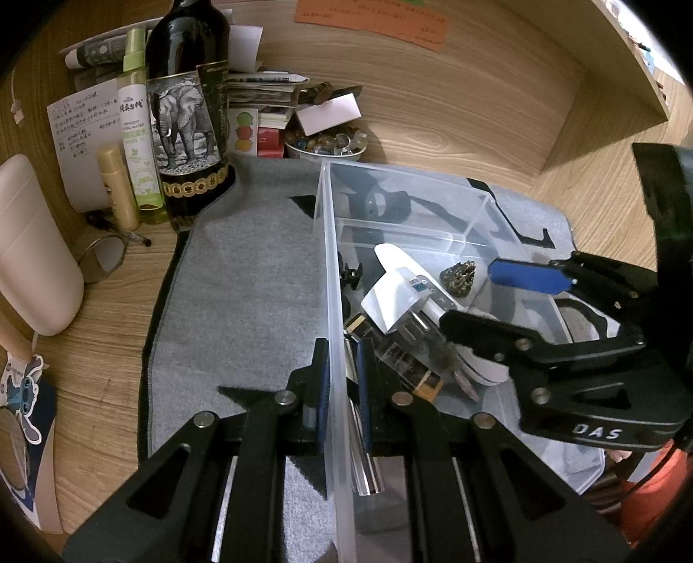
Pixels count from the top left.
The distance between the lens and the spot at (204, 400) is 5.4 inches.
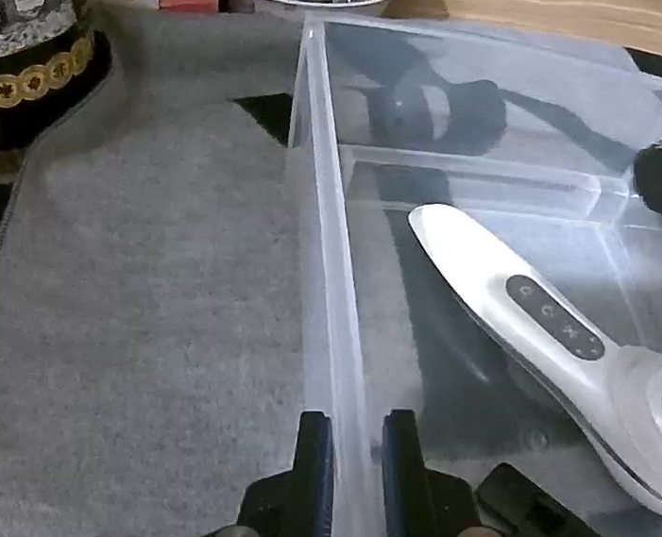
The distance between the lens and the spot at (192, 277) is 8.0 inches.
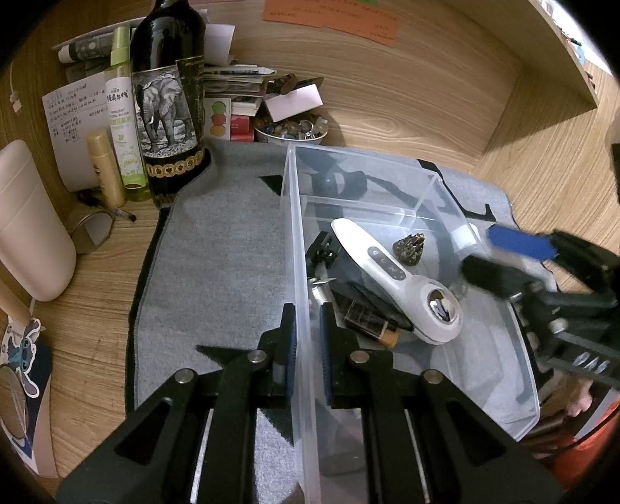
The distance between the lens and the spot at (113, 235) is 7.8 inches.
